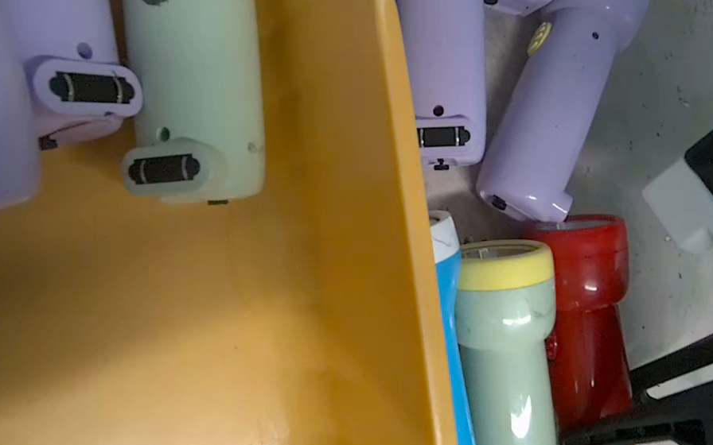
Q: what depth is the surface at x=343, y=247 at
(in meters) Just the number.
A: 0.165
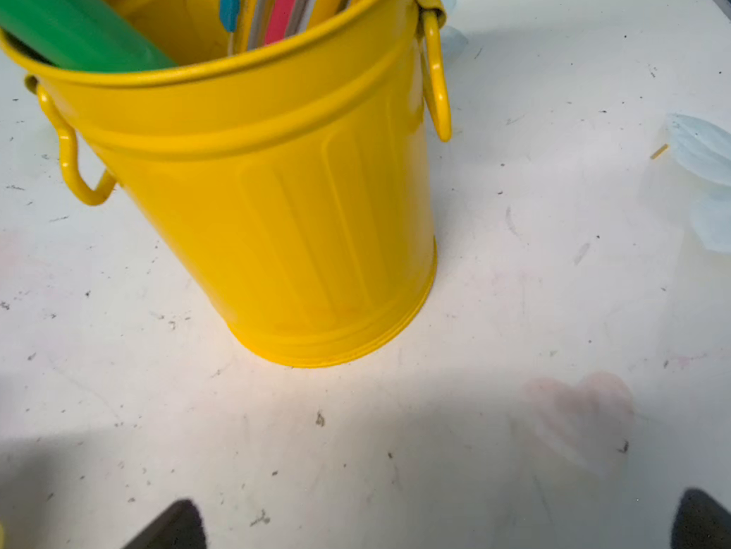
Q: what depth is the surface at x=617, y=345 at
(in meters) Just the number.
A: 0.170
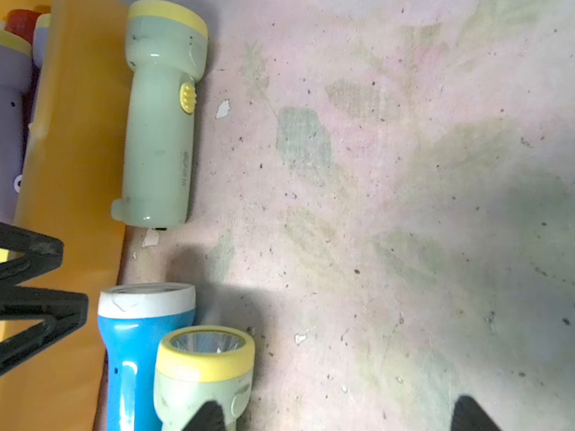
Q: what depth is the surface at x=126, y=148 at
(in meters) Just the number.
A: 0.233
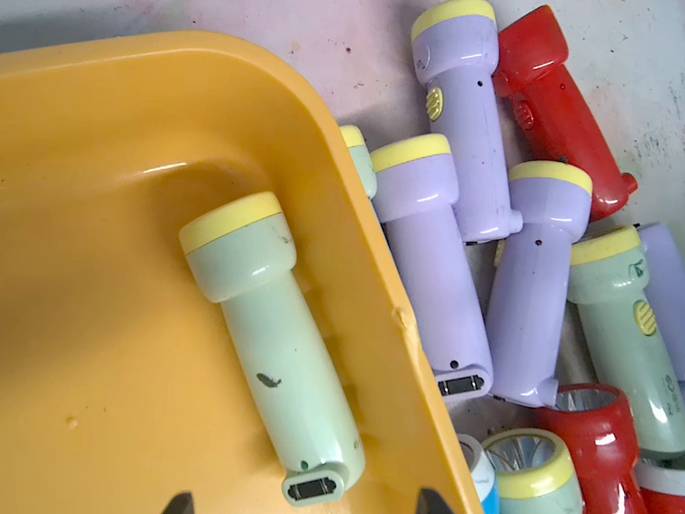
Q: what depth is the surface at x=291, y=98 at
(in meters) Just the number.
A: 0.174
